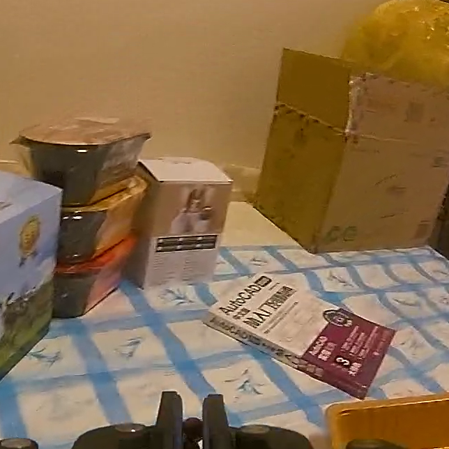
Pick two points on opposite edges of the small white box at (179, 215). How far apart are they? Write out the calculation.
Real span: about 20.6 cm
Edge pixels: (169, 285), (189, 157)
Apparent span = sqrt((189 - 169)^2 + (285 - 157)^2) = 130 px
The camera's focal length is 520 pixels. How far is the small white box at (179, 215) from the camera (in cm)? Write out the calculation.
Depth = focal length * real span / apparent span = 520 * 20.6 / 130 = 82.4 cm
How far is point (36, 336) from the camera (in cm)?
63.4
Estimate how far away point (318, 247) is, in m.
1.080
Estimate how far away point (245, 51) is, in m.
1.332
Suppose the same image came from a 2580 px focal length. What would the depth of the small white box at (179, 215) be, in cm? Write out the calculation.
Depth = focal length * real span / apparent span = 2580 * 20.6 / 130 = 408.8 cm
